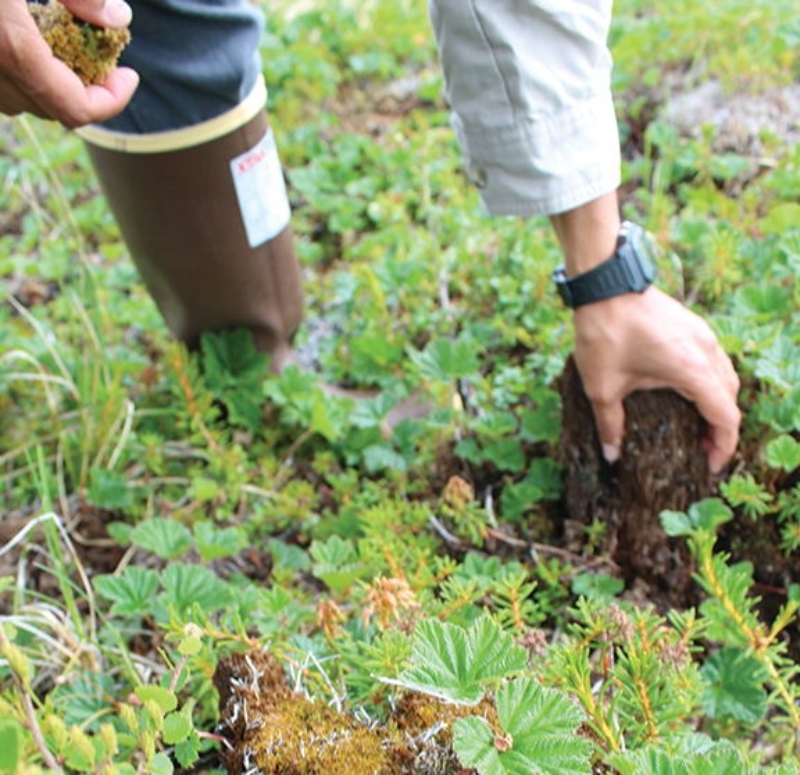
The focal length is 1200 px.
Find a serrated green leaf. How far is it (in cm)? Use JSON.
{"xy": [461, 659], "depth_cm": 65.6}
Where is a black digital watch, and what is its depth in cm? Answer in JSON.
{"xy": [613, 271], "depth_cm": 88.2}
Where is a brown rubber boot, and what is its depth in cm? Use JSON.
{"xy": [209, 224], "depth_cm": 106.0}
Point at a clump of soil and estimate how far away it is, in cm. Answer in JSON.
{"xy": [636, 481], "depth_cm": 92.4}
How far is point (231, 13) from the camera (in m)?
0.956
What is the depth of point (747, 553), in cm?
90.8
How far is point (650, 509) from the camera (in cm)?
91.7
